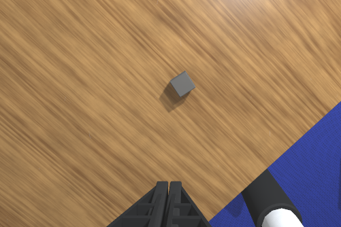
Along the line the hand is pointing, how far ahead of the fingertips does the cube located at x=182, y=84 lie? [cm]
27

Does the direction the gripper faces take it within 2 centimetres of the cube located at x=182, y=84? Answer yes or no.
No.

